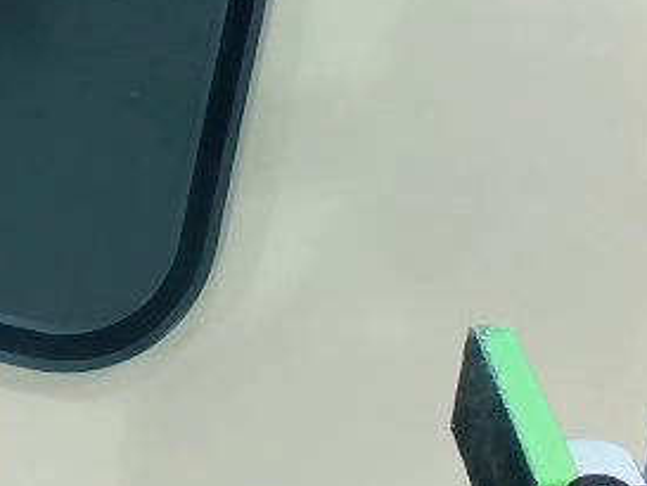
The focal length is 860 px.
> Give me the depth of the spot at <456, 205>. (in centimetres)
37.2
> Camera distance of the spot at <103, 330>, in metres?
0.332
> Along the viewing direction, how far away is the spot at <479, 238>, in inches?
14.7
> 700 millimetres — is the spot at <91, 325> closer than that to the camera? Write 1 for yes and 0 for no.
1
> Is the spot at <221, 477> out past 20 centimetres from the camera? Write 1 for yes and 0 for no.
1
